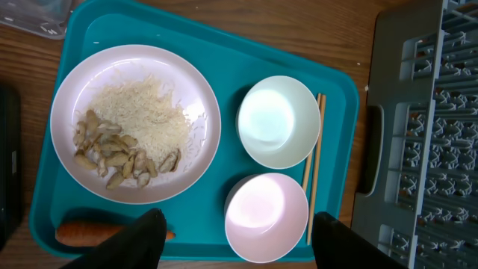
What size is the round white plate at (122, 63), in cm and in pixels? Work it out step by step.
True size ≈ 18.6 cm
Opposite edges: (135, 45), (135, 203)
Apparent size = 203 − 45 = 158 px
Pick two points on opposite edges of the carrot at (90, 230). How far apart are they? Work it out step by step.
True size ≈ 2.6 cm
Opposite edges: (90, 222), (90, 246)
Apparent size = 246 − 222 = 24 px
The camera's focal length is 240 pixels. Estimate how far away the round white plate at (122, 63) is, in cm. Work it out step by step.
Distance from the camera = focal length × true size ÷ apparent size = 240 × 18.6 ÷ 158 = 28.3 cm
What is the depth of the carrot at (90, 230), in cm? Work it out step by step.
Distance from the camera = focal length × true size ÷ apparent size = 240 × 2.6 ÷ 24 = 26.0 cm
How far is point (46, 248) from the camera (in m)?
0.265
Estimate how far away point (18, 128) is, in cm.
25.7
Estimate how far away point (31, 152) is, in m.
0.268
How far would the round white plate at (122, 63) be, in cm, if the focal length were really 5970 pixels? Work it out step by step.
Distance from the camera = focal length × true size ÷ apparent size = 5970 × 18.6 ÷ 158 = 702.8 cm
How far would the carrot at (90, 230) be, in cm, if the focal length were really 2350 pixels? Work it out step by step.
Distance from the camera = focal length × true size ÷ apparent size = 2350 × 2.6 ÷ 24 = 254.6 cm
